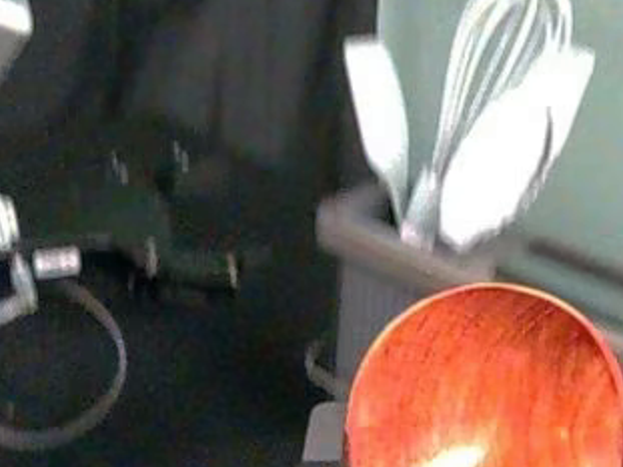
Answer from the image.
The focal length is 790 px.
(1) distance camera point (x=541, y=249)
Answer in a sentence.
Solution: Measured from the camera, point (x=541, y=249) is 34.2 cm away.
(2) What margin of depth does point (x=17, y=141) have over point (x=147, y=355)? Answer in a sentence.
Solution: The extra depth of point (x=17, y=141) over point (x=147, y=355) is 33.2 cm.
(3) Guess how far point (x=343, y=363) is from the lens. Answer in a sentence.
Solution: The estimated depth of point (x=343, y=363) from the camera is 38.7 cm.
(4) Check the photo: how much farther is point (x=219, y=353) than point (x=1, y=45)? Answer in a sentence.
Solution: The range offset of point (x=219, y=353) beyond point (x=1, y=45) is 20.8 cm.
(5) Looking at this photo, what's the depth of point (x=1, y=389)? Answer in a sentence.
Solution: From where the picture was taken, point (x=1, y=389) is about 49.2 cm away.
